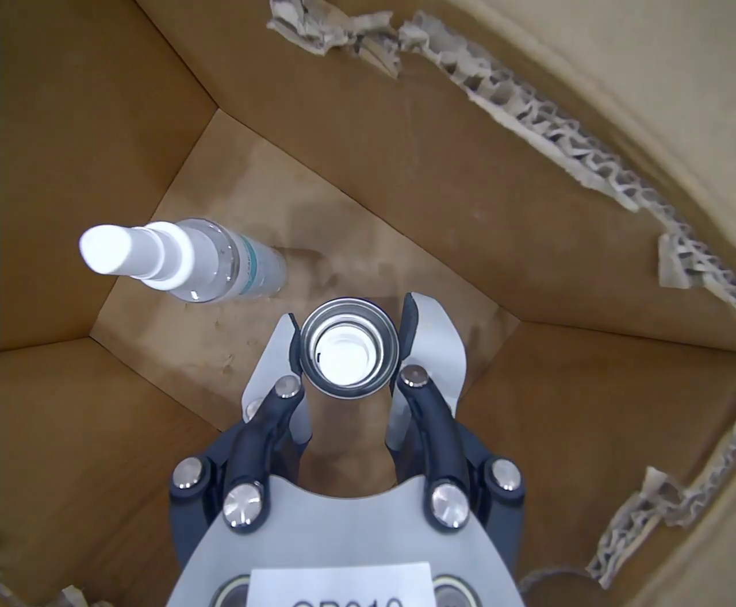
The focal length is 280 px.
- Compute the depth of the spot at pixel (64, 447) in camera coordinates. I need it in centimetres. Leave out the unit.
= 15.5
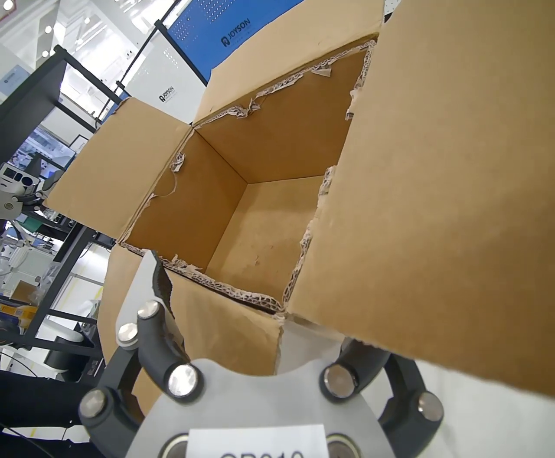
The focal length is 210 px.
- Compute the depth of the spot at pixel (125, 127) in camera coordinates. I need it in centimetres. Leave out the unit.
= 33.6
